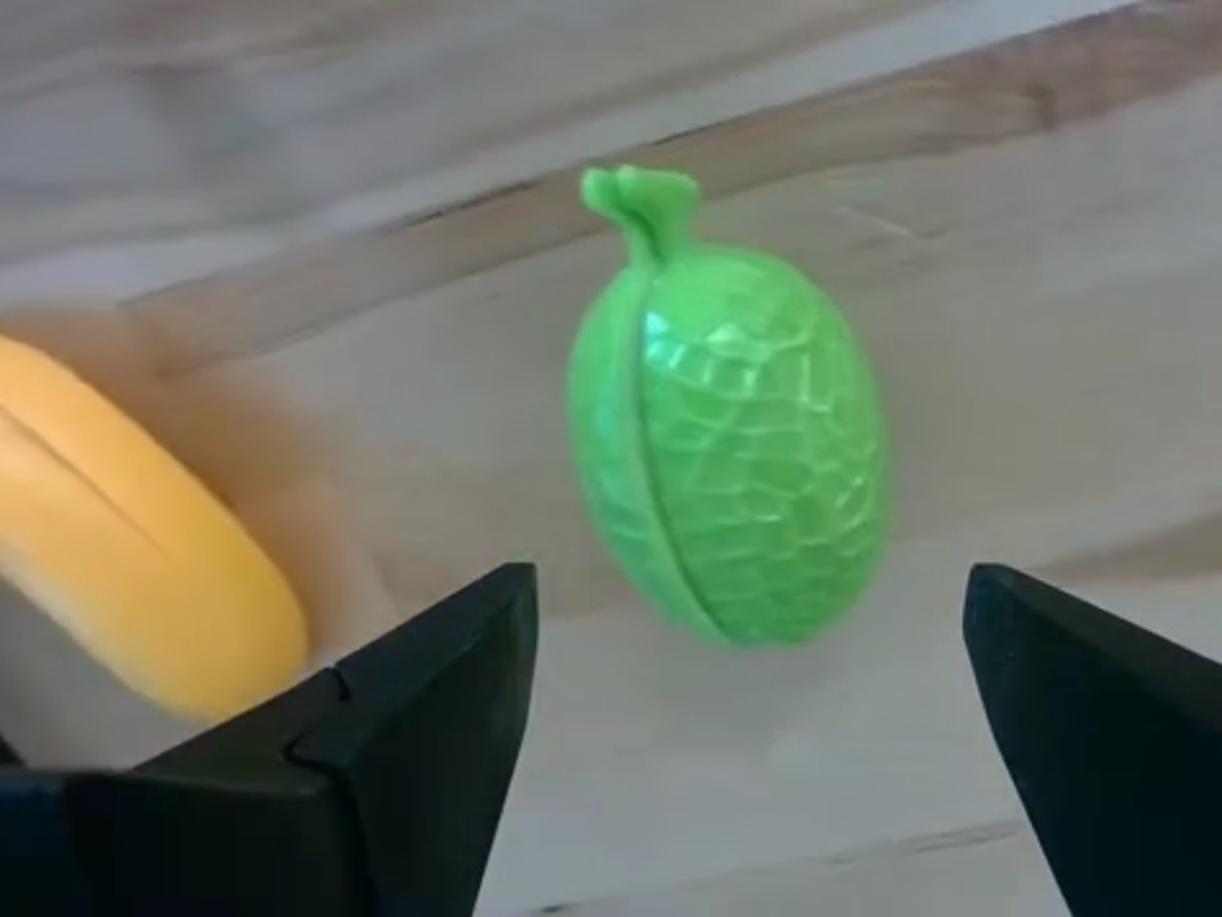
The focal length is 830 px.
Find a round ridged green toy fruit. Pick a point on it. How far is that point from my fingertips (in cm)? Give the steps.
Where the fingertips would meet: at (771, 607), depth ~ 11.0 cm
Round ridged green toy fruit: at (725, 417), depth ~ 12.7 cm
Forward = object depth - fingertip depth = 12.7 - 11.0 = 1.7 cm
Right of the fingertips ~ -0.5 cm
Down from the fingertips ~ -2.6 cm
Total distance = sqrt(forward**2 + right**2 + down**2) = sqrt(1.7**2 + (-0.5)**2 + (-2.6)**2) = 3.1 cm
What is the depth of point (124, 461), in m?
0.14
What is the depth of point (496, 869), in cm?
21.8
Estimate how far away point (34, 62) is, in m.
0.13
